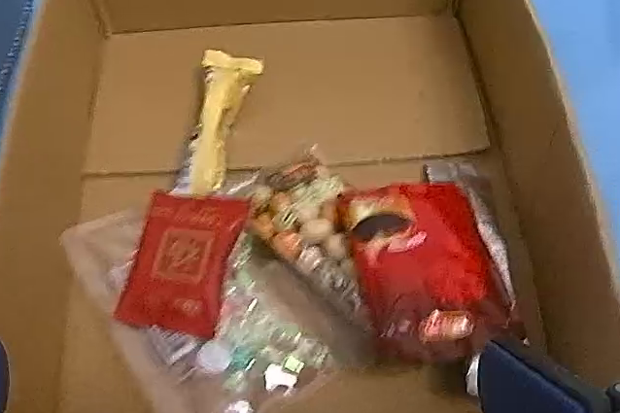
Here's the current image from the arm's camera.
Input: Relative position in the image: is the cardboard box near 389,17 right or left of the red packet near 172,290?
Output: right
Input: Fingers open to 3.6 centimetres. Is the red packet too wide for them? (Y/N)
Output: Y
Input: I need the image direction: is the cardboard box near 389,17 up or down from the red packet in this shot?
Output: up
